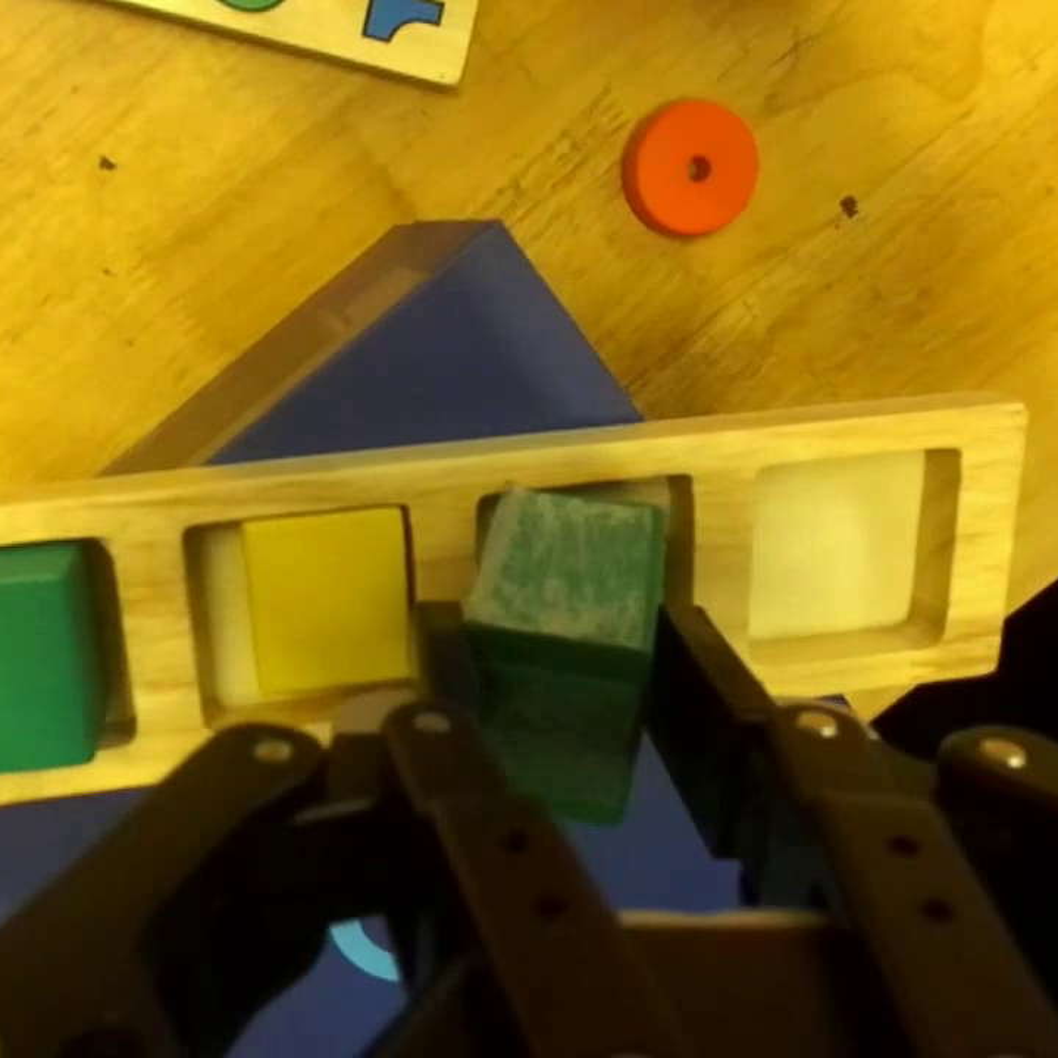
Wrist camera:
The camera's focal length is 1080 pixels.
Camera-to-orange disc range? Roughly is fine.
Approx. 0.30 meters
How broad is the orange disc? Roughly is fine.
Approx. 0.04 meters
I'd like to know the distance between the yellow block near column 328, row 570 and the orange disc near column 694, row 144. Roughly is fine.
Approx. 0.19 meters
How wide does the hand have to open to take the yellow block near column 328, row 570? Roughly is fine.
Approx. 0.03 meters
